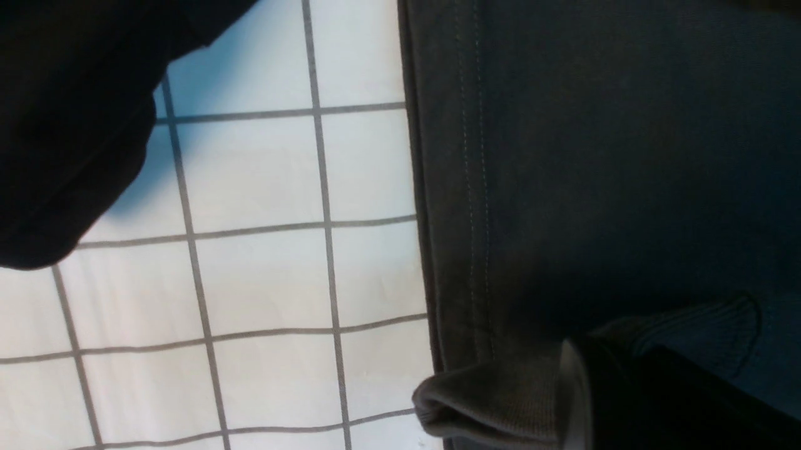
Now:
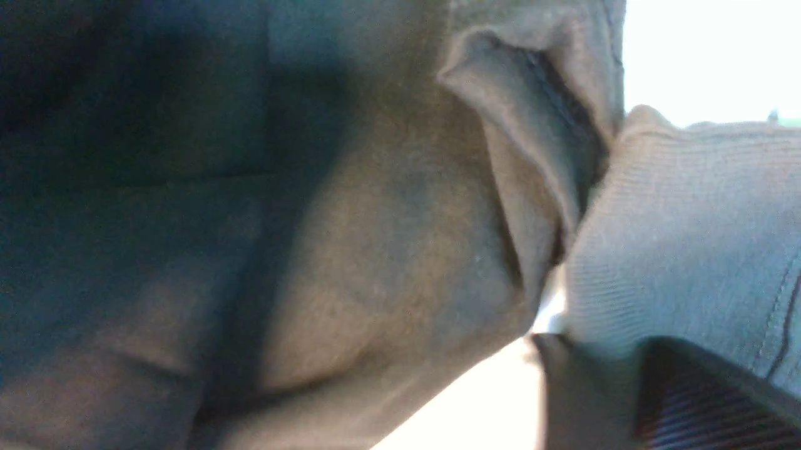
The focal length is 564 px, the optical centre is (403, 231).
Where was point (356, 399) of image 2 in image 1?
out of view
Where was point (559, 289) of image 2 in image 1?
out of view
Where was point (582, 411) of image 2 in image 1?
on the gripper
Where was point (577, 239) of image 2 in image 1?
out of view
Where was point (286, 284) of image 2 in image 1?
out of view
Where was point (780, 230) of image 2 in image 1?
out of view
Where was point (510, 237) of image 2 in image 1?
out of view
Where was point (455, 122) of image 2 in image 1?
out of view
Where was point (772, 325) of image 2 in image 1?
out of view
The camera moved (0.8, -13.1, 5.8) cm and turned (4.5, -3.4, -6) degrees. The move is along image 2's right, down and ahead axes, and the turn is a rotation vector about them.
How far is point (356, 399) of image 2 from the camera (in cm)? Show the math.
In image 1: out of view, so can't triangulate
Estimated depth ≈ 11.0 cm
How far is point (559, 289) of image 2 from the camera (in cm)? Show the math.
In image 1: out of view, so can't triangulate
Estimated depth ≈ 11.4 cm
